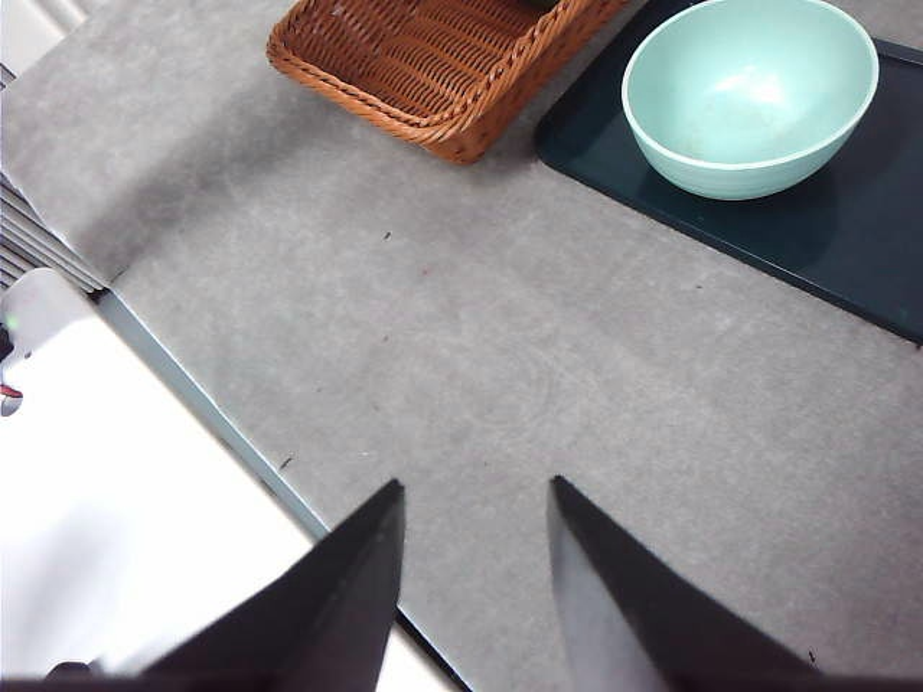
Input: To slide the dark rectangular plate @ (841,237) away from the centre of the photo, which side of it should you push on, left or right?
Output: left
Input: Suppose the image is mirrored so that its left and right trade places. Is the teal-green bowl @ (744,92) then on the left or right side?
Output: left
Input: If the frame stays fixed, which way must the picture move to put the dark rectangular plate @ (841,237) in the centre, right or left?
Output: left
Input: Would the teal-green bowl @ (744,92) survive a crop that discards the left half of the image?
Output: yes
